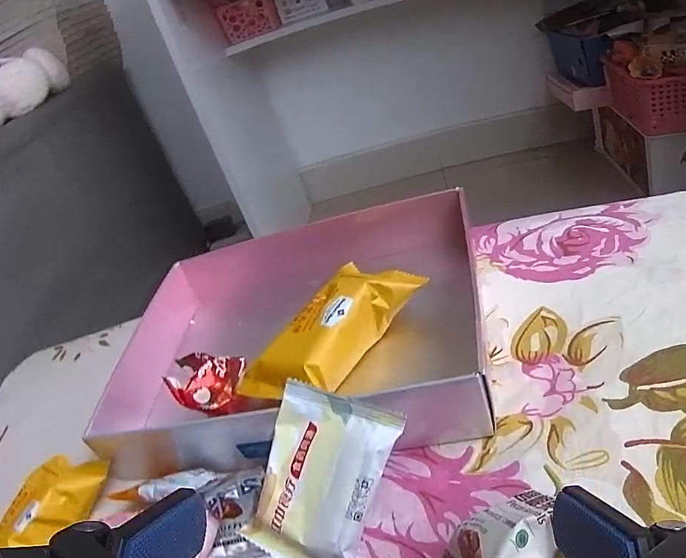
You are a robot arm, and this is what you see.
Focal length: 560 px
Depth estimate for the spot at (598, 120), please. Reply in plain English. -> The picture puts the spot at (598, 120) at a depth of 1.110 metres.
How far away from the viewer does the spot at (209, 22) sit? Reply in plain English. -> The distance between the lens and the spot at (209, 22) is 0.938 metres.
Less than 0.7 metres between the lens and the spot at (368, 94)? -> no
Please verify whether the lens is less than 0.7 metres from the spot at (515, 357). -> yes
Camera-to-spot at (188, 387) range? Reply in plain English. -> From the lens, the spot at (188, 387) is about 0.338 metres away.
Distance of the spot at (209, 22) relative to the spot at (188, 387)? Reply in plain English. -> In the real scene, the spot at (188, 387) and the spot at (209, 22) are separated by 0.826 metres, point to point.
